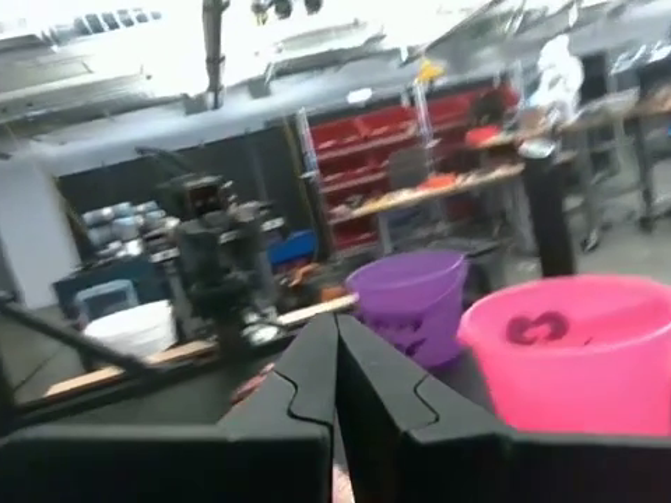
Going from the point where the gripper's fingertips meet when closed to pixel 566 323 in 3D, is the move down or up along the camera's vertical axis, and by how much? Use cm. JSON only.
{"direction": "down", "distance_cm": 4.6}

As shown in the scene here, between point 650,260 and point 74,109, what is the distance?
5.05m

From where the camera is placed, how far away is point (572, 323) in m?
0.42

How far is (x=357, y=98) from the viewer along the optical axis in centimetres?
468.8

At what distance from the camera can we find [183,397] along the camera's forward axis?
0.63 m

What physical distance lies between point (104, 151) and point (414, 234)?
315.6cm

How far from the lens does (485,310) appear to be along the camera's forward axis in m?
0.41

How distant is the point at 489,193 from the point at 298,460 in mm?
4317

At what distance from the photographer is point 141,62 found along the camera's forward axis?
4.14 meters

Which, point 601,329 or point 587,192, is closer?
point 601,329

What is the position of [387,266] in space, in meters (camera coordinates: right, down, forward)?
(0.072, 0.021, 0.646)

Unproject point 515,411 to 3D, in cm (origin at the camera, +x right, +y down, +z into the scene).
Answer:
(13.3, 12.0, 34.9)

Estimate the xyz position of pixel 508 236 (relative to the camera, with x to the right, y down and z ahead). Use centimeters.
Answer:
(150.1, -12.8, 410.1)

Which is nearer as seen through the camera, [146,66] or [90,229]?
[90,229]

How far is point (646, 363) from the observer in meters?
0.30

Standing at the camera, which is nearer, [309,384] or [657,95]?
[309,384]

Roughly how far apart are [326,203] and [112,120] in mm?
2356

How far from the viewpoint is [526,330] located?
42.9cm

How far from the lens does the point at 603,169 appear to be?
405.7cm

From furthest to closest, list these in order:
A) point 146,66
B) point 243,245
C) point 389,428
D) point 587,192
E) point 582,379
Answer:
point 146,66 > point 587,192 > point 243,245 > point 582,379 > point 389,428

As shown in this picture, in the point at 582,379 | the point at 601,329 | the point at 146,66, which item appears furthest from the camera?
the point at 146,66

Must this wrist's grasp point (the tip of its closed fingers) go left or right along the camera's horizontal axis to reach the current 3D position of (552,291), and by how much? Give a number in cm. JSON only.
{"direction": "right", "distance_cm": 19.5}

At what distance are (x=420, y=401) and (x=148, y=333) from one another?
90.17 inches

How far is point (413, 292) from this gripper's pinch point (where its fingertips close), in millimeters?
438

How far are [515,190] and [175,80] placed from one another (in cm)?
334.9

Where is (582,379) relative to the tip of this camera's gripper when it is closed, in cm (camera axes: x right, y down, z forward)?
(15.8, 6.4, 19.6)

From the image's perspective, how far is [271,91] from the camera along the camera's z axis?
4580 mm
